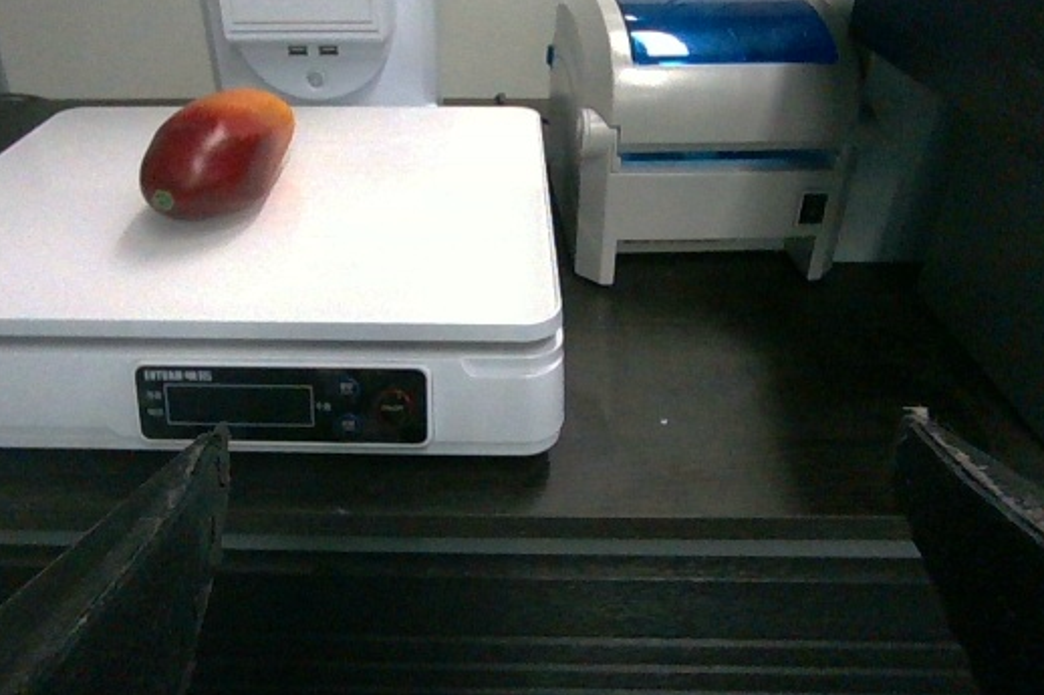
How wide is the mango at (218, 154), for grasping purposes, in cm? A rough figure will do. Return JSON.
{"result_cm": 7}
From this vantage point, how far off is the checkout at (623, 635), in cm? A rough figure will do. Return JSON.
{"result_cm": 40}
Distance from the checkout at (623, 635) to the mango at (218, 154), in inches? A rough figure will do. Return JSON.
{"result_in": 12}
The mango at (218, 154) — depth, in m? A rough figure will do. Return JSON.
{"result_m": 0.41}
